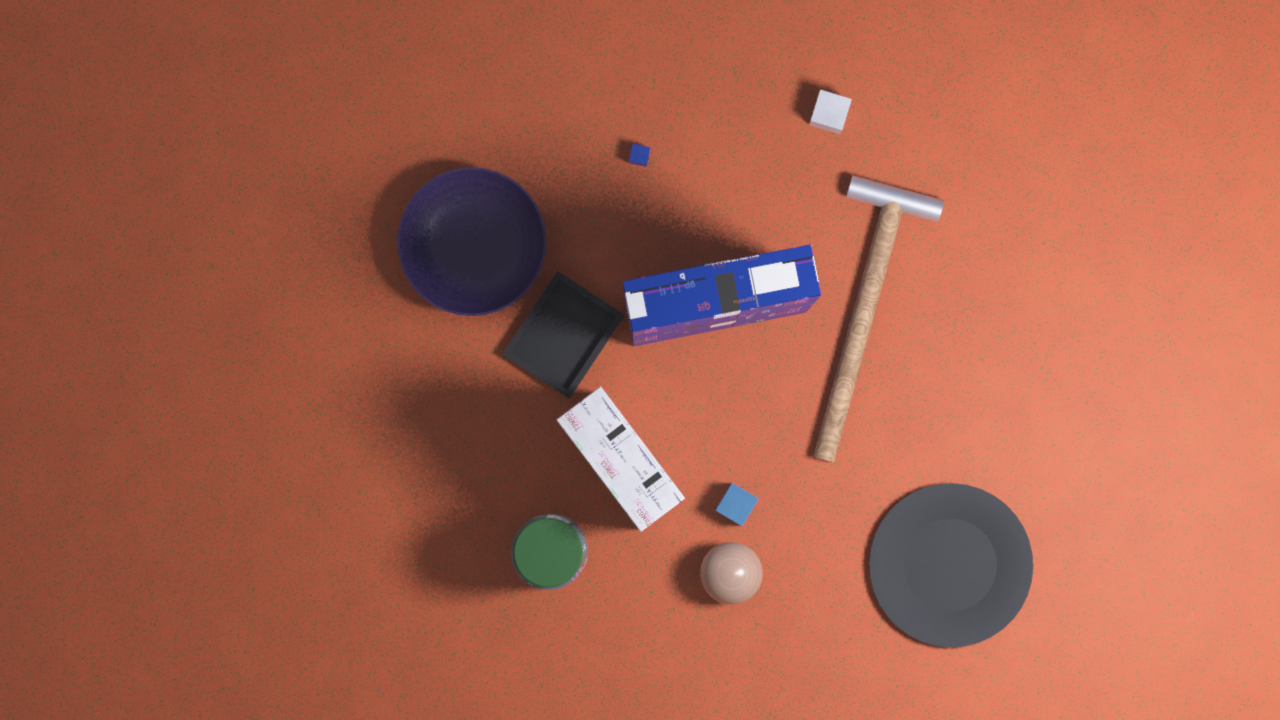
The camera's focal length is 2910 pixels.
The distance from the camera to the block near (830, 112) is 11.0 feet.
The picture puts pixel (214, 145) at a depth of 11.1 feet.
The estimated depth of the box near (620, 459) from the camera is 10.4 feet.
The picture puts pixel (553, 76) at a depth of 11.2 feet.
